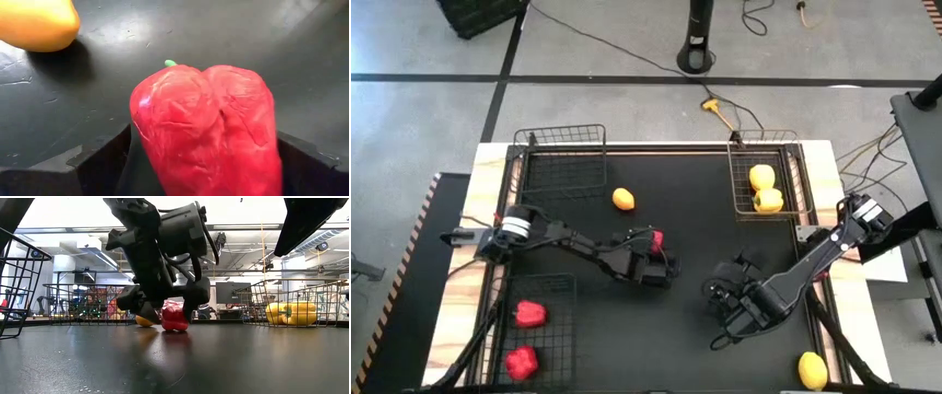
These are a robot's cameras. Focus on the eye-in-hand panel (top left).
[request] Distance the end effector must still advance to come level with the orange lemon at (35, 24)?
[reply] 2.9 centimeters.
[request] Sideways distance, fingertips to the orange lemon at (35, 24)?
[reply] 10.3 centimeters to the left, roughly.
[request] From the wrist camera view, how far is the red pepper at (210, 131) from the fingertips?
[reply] Something like 3.6 centimeters.
